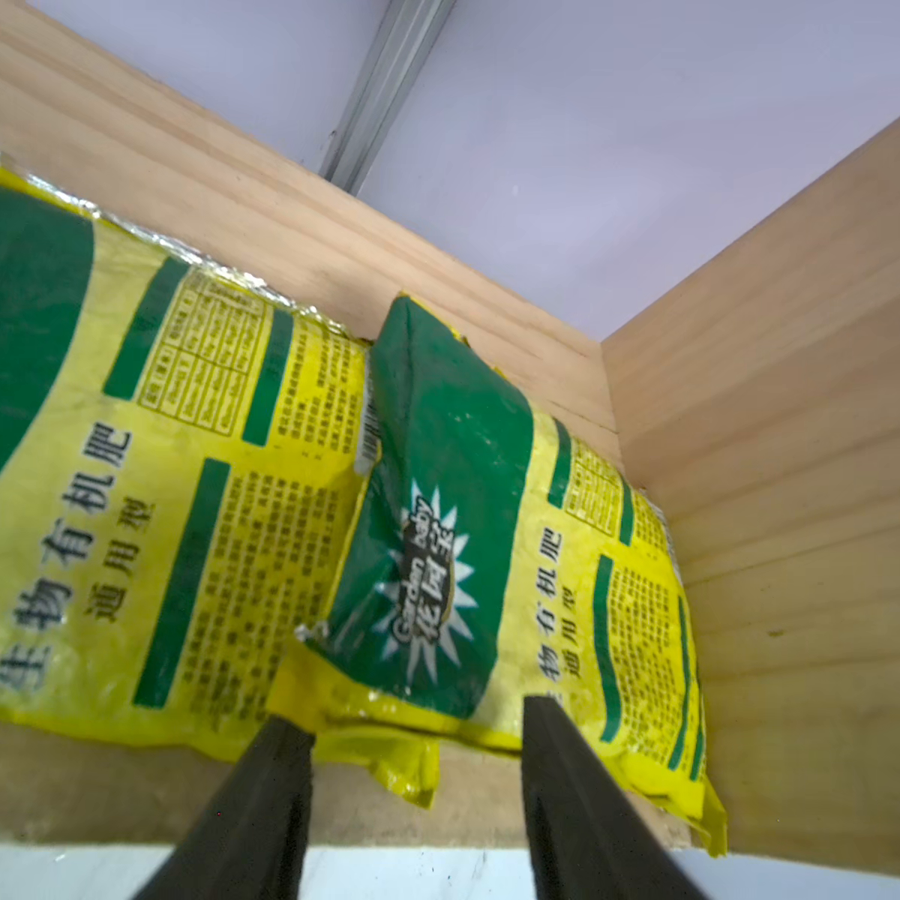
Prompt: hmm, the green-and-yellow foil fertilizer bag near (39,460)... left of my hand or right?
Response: Left.

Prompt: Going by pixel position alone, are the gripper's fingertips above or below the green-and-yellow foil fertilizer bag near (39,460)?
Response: Below.

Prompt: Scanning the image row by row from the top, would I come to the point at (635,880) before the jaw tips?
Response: No.

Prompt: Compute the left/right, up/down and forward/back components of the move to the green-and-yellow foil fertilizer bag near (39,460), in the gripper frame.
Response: 2.6 inches to the left, 1.8 inches up, 0.6 inches forward.

